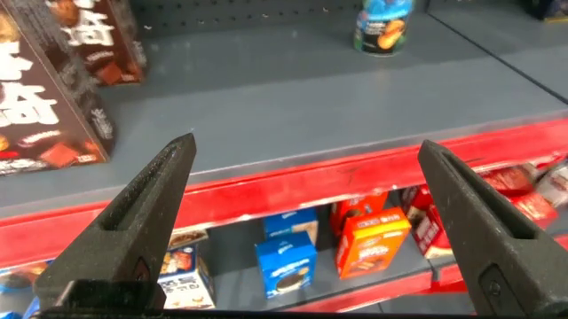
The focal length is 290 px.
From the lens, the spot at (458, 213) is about 10 cm away.
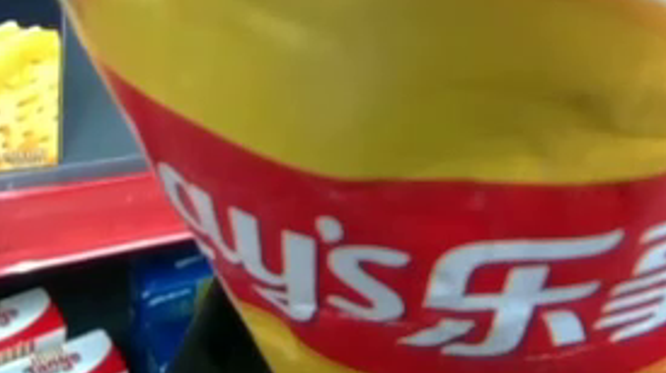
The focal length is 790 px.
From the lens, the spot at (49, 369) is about 61 cm away.
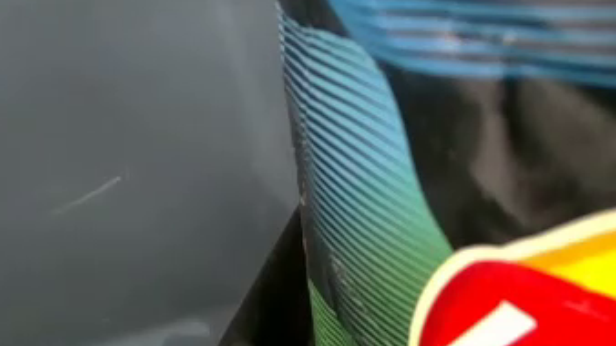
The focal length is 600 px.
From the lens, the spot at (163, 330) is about 20 cm away.
